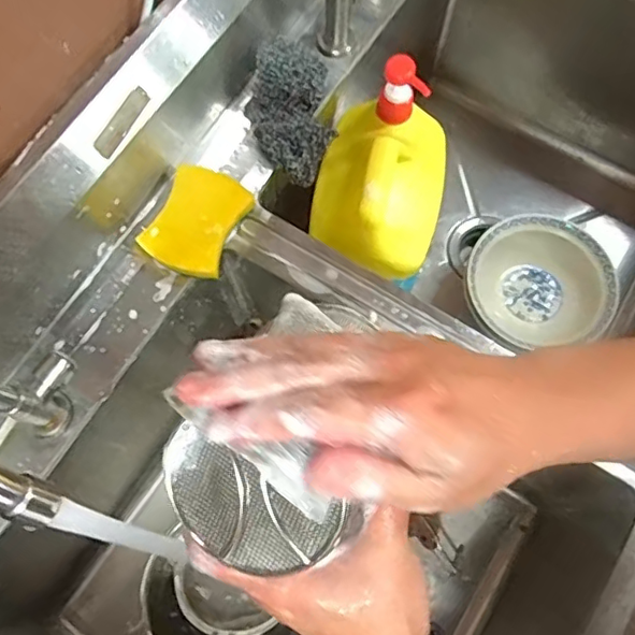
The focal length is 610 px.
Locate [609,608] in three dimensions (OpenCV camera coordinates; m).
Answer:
(0.238, 0.237, 0.503)

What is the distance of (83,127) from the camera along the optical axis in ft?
1.644

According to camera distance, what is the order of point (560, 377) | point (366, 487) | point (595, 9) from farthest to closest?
point (595, 9)
point (560, 377)
point (366, 487)

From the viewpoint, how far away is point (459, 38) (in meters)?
0.873

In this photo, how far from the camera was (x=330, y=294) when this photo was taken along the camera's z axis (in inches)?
22.80

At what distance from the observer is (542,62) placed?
0.838m

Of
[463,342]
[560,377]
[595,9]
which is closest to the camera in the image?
[560,377]

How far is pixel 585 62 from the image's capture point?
2.628ft

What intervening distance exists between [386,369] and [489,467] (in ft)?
0.198

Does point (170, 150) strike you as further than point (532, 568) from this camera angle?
No

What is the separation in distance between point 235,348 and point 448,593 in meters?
0.591

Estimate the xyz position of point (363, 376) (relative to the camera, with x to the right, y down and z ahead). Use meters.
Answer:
(0.019, 0.025, 0.257)

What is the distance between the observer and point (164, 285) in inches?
23.12

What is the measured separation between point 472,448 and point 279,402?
3.22 inches

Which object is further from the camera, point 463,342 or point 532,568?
point 532,568

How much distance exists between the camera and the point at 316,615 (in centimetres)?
30.5

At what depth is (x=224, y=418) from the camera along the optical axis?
0.841 ft

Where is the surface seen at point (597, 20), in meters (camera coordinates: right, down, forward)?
(0.339, -0.359, 0.738)

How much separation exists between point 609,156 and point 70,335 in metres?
0.778

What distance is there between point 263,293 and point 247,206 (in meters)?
0.118

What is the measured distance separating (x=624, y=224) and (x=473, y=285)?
11.46 inches

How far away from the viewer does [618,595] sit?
503 millimetres
